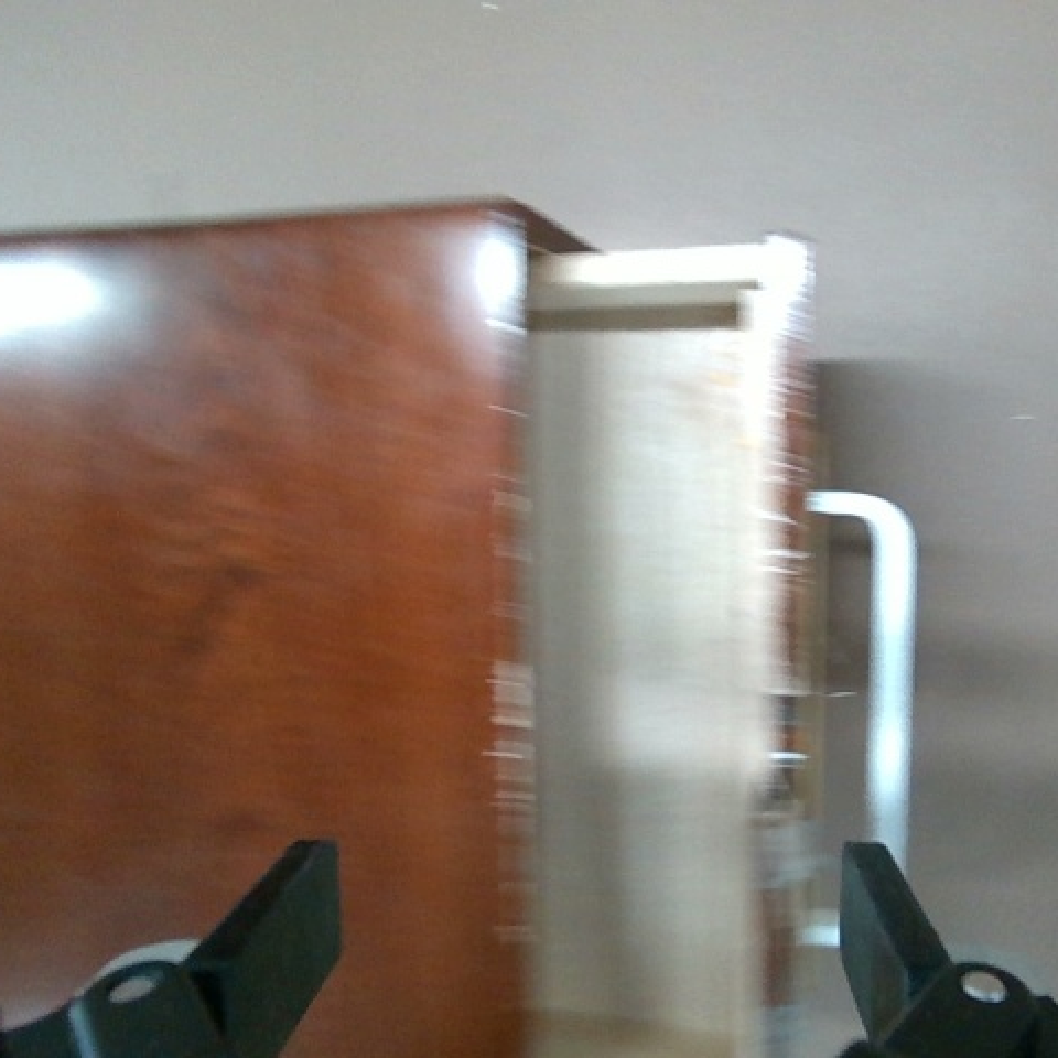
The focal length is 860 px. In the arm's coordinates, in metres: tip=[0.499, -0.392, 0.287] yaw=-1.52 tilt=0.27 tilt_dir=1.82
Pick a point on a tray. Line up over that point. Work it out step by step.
Tray: pixel (651, 664)
Going straight down, the gripper lands at: (721, 660)
Gap right in the picture ~ -0.025 m
Gap up in the picture ~ -0.003 m
Picture right, in the arm's axes = (cos(yaw), sin(yaw)) = (cos(-1.52), sin(-1.52)) = (0.051, -0.999)
Picture up, in the arm's axes = (-sin(yaw), cos(yaw)) = (0.999, 0.051)
Move = gap right * picture right + gap up * picture up = -0.025 * (0.051, -0.999) + (-0.003) * (0.999, 0.051) = (-0.004, 0.025) m
New position = tip + move = (0.499, -0.392) + (-0.004, 0.025) = (0.495, -0.367) m
Length of the move = sqrt((-0.004)**2 + 0.025**2) = 0.025 m
Lined up before moving (within 0.02 m)? 0.025 >= 0.02, so no
